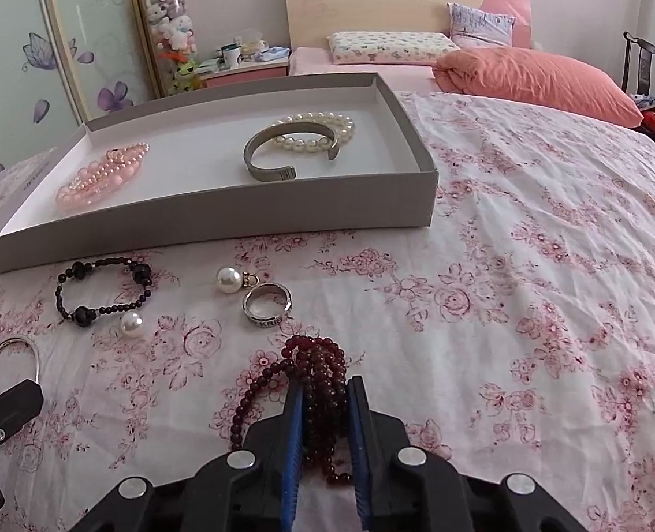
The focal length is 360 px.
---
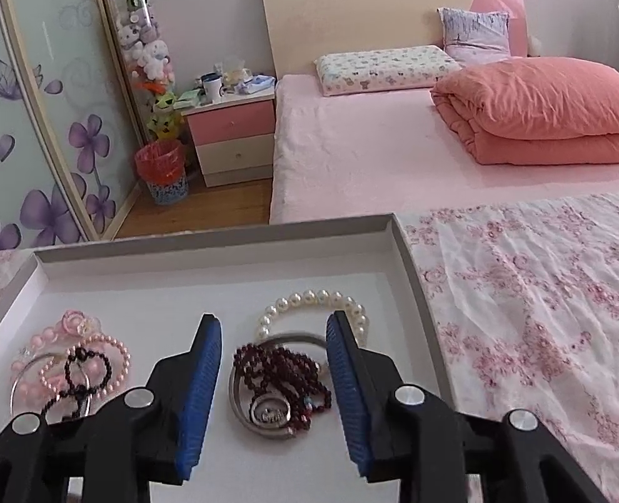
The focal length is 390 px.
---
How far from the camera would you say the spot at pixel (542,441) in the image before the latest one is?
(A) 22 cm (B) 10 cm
(B) 10 cm
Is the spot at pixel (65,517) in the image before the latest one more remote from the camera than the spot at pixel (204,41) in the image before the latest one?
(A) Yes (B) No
(B) No
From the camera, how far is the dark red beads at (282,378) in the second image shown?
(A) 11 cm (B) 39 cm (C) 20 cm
(C) 20 cm
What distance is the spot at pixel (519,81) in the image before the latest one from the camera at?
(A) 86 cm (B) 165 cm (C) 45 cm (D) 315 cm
(A) 86 cm
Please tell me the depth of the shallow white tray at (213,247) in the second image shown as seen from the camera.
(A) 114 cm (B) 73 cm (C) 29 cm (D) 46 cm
(C) 29 cm
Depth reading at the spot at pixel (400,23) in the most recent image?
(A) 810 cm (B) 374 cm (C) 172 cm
(C) 172 cm
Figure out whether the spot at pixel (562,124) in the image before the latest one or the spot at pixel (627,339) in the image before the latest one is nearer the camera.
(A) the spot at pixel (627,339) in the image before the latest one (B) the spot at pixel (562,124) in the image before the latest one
(A) the spot at pixel (627,339) in the image before the latest one
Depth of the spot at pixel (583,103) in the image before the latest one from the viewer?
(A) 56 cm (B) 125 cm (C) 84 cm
(C) 84 cm
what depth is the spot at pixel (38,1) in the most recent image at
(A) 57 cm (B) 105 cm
(B) 105 cm
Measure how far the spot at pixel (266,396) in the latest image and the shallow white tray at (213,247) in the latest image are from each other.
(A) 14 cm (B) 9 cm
(A) 14 cm
